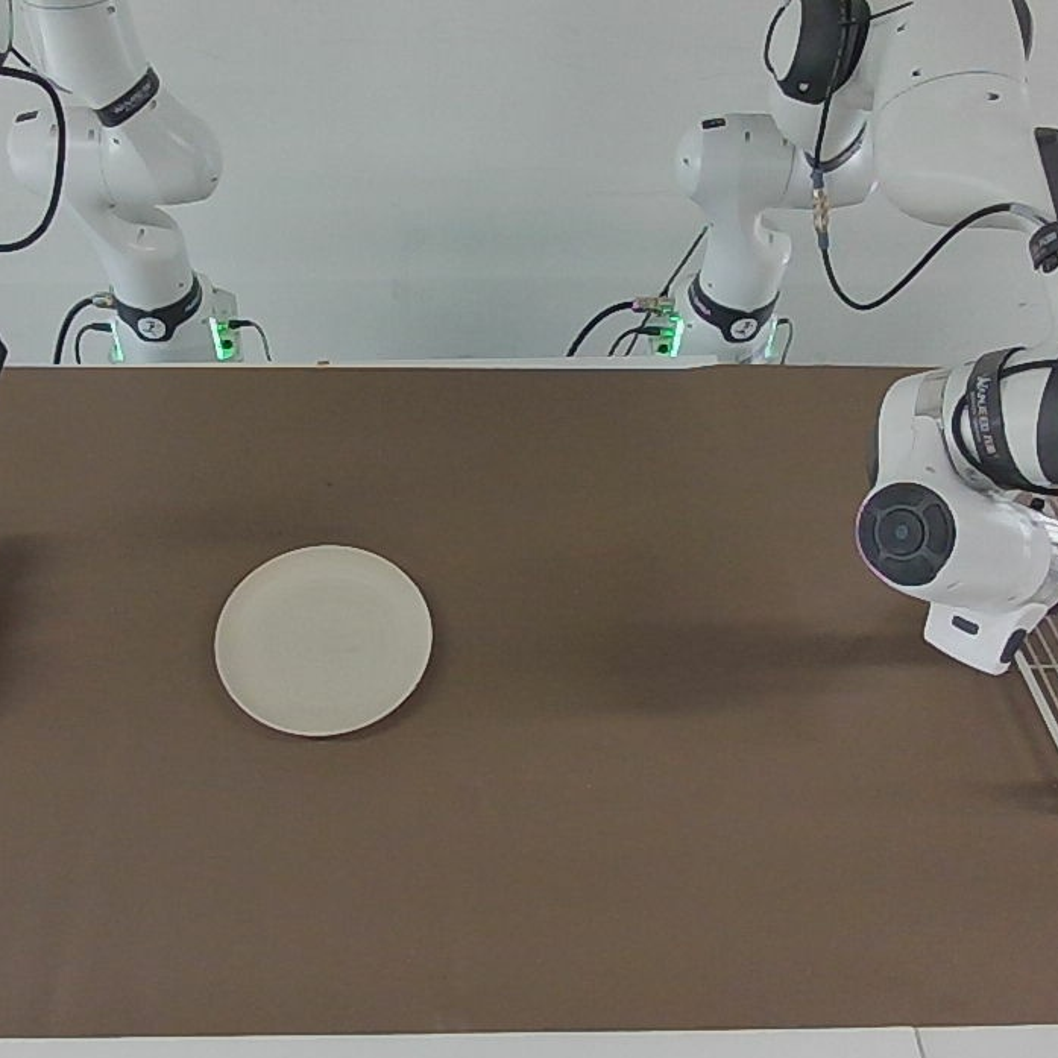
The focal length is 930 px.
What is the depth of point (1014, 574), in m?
0.65
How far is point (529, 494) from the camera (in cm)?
112.9
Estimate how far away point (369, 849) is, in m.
0.88
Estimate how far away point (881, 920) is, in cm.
84.1
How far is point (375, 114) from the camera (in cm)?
161.2
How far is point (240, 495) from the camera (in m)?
1.12
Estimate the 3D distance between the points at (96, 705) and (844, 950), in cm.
74.8
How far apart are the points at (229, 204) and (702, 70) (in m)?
0.87
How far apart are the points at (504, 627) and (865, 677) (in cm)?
38.5
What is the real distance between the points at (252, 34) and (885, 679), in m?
1.34
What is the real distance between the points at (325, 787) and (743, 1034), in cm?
42.7
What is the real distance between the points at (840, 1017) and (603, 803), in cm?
26.2
